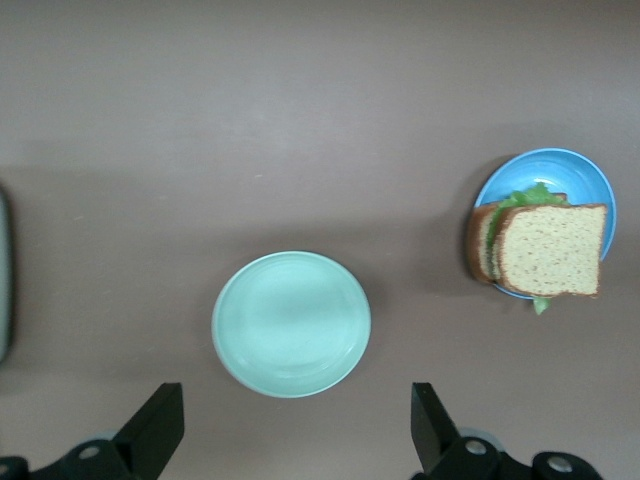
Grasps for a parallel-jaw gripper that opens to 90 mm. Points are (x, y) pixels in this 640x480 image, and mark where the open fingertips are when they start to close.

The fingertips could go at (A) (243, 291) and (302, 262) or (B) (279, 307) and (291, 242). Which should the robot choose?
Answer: B

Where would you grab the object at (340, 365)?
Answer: [[295, 311], [322, 250]]

